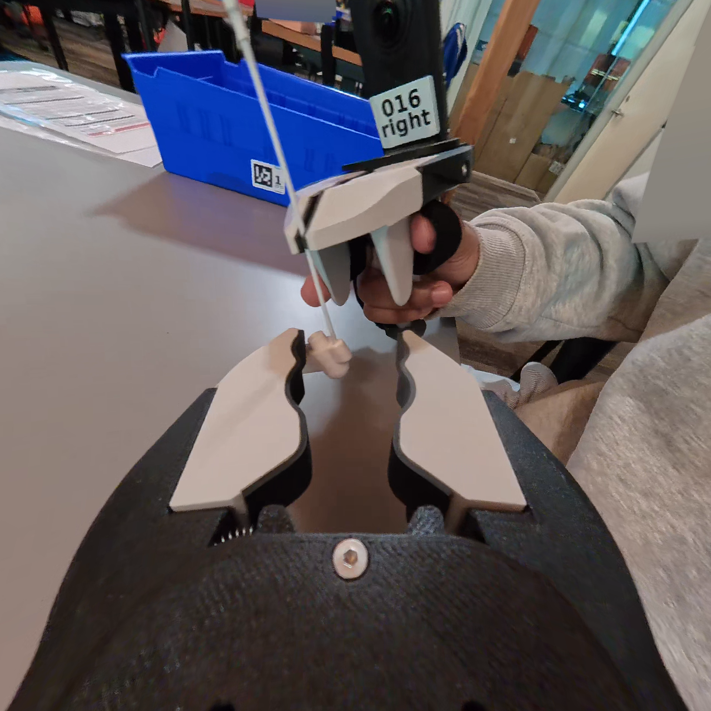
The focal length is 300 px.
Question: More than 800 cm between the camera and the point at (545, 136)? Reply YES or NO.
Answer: NO

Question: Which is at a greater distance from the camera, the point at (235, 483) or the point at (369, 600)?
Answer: That's the point at (235, 483).

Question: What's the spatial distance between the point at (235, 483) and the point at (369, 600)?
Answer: That's roughly 3.6 cm.

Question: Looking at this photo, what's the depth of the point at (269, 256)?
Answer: Depth: 30.6 cm.

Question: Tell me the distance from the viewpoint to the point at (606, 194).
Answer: Maybe 263.6 cm.

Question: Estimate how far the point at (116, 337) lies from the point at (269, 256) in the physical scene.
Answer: 15.6 cm or so.

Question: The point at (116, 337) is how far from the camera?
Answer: About 20.2 cm from the camera.

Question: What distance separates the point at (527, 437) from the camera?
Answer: The point at (527, 437) sits about 7.7 cm away.

